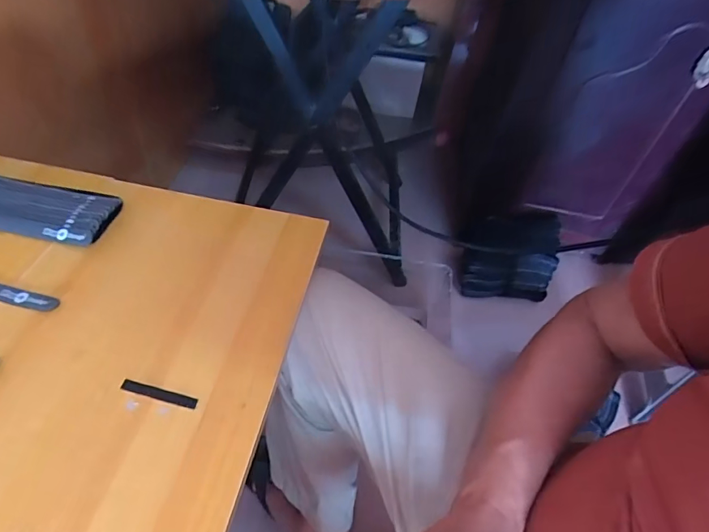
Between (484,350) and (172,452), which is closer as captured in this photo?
(172,452)

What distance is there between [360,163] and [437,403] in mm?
1002

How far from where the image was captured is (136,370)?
400mm

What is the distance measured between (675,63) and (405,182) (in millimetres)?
728

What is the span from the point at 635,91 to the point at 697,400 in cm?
93.6

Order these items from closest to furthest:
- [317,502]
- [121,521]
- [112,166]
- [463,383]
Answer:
1. [121,521]
2. [463,383]
3. [317,502]
4. [112,166]

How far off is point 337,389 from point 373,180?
1.001m

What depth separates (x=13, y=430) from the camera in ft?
1.145

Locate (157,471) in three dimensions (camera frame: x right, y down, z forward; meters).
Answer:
(-0.157, 0.163, 0.343)

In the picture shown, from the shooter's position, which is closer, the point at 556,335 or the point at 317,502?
the point at 556,335

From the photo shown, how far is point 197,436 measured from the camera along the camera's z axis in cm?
36.6

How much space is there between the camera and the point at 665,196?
1143mm

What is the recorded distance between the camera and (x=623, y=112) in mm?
1041

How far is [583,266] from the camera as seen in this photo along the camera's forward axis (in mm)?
1313

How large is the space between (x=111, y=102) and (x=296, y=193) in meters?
0.533

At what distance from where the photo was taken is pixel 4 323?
1.357 ft

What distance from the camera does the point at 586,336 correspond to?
40.5 centimetres

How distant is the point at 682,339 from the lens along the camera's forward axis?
31.9 cm

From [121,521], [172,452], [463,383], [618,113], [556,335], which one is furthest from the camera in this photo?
[618,113]

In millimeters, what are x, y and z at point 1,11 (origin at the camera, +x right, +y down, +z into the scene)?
(-602, -435, 719)

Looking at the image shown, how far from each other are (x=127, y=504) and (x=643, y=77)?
1143 millimetres

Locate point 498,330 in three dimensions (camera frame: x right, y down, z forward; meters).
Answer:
(0.409, 0.184, 1.321)

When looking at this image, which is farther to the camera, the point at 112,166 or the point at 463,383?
the point at 112,166
